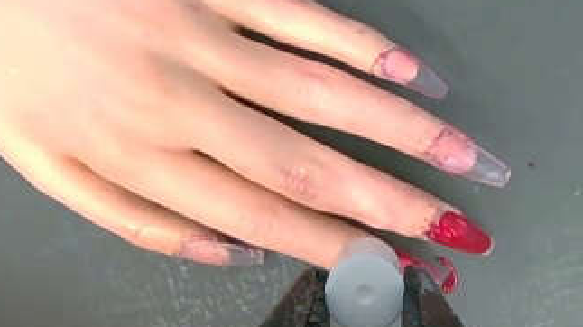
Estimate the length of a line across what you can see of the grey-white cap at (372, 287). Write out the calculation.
Actual size: about 1.4 cm
Opposite edges: (325, 287), (403, 287)
Size in the image = 403 - 325 = 78 px
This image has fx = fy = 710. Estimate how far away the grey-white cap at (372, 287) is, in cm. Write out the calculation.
Distance = focal length * actual size / size in the image = 710 * 1.4 / 78 = 12.7 cm
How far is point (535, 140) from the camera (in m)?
0.206
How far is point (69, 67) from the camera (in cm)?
18.2
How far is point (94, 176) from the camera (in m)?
0.200
